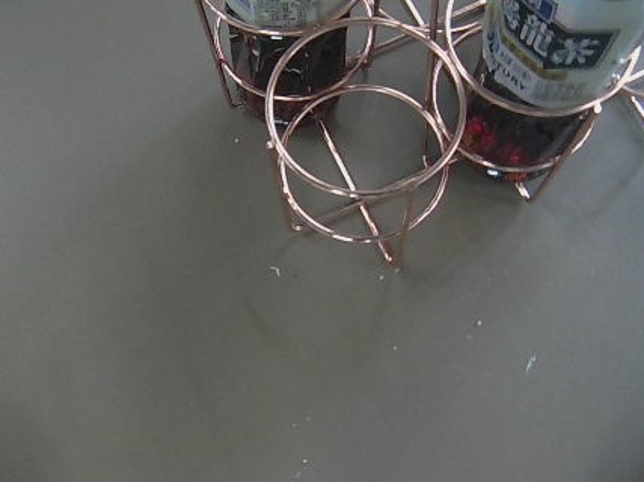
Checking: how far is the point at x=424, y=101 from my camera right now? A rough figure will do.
The point at x=424, y=101 has a depth from the camera of 0.44 m.
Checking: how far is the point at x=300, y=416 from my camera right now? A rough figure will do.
The point at x=300, y=416 has a depth from the camera of 0.37 m.
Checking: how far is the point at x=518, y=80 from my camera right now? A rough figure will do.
The point at x=518, y=80 has a depth from the camera of 0.31 m.
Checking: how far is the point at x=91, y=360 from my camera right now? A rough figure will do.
The point at x=91, y=360 has a depth from the camera of 0.39 m.
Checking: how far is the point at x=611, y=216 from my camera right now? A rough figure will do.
The point at x=611, y=216 has a depth from the camera of 0.41 m.
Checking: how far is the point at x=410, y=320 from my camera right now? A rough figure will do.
The point at x=410, y=320 has a depth from the camera of 0.39 m.
